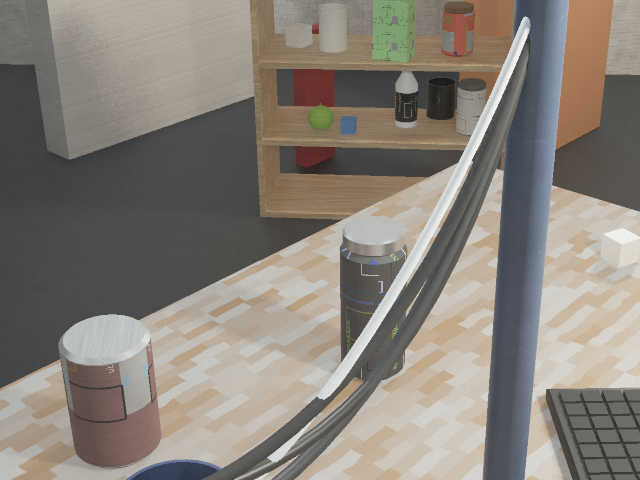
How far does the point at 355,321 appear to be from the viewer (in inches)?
36.32

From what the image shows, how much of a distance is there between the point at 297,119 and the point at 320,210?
0.865 ft

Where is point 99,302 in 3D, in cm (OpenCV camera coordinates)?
(-51.7, 14.7, 238.0)

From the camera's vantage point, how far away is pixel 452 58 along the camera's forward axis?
2582 mm

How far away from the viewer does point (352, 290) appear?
91.0 centimetres

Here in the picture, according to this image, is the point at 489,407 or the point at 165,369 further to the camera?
the point at 165,369

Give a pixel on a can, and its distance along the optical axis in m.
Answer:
[111,390], 0.808 m

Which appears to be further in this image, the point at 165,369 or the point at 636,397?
the point at 165,369

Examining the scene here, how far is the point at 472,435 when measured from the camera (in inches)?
34.55

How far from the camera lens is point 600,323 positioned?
103.7cm

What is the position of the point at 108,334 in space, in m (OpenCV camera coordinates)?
(-0.173, 0.077, 0.828)

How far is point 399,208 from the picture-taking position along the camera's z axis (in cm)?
129.2

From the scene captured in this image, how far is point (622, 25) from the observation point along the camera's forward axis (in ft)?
12.327

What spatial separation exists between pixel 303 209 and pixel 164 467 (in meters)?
2.067

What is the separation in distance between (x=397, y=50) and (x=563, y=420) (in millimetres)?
1794

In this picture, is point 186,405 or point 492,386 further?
point 186,405

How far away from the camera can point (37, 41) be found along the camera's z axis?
305.4cm

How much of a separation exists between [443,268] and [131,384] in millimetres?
366
